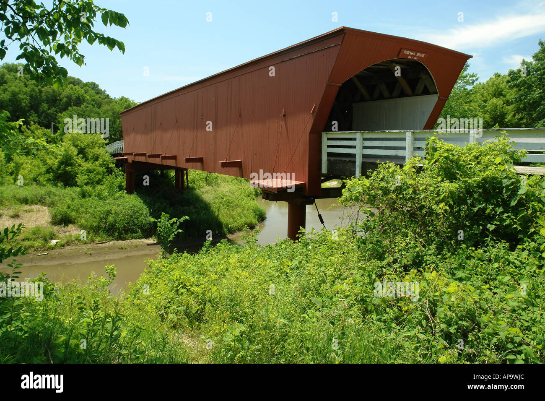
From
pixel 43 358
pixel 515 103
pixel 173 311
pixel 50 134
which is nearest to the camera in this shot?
pixel 43 358

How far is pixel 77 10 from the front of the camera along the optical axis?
371 centimetres

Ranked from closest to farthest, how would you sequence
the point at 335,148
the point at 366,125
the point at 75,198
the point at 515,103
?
the point at 335,148, the point at 366,125, the point at 75,198, the point at 515,103

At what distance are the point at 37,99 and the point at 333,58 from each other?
4910 centimetres

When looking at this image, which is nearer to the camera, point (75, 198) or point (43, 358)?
point (43, 358)

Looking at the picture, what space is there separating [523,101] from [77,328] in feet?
88.6

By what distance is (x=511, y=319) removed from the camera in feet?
11.7

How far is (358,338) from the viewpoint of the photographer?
3824mm

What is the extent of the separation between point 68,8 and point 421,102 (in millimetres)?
8578

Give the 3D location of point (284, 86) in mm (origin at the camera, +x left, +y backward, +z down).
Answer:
(-274, -8820, -2708)

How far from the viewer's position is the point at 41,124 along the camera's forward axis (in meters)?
44.9

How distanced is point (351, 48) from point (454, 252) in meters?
4.31

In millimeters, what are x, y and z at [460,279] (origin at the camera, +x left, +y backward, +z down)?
(-2300, -4535, 972)

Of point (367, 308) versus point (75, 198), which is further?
point (75, 198)

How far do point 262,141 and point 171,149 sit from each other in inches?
316

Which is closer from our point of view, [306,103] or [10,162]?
[306,103]

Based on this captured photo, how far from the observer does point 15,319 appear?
3787 mm

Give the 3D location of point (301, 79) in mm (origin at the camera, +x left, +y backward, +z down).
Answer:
(-634, -8180, -2659)

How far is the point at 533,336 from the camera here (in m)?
3.29

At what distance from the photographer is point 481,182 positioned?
5062 mm

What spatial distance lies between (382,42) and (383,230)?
13.4 ft

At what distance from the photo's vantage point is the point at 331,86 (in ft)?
24.4

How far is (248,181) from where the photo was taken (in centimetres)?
2981
